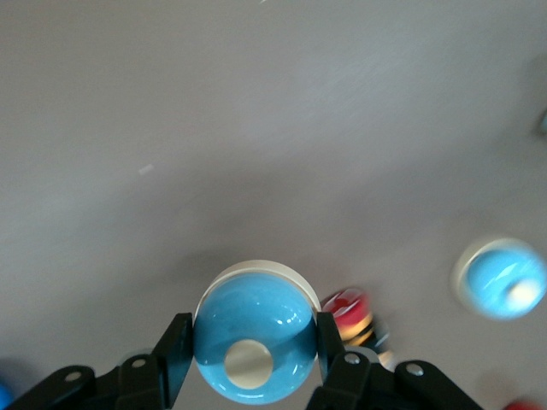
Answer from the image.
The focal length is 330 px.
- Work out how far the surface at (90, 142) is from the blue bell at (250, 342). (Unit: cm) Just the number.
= 23.3
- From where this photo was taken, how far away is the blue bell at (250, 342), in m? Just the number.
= 0.128
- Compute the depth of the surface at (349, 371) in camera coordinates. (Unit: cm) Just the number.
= 10.5
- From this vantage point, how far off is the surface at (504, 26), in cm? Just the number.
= 25.2
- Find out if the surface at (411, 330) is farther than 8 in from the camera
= yes
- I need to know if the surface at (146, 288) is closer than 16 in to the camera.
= yes
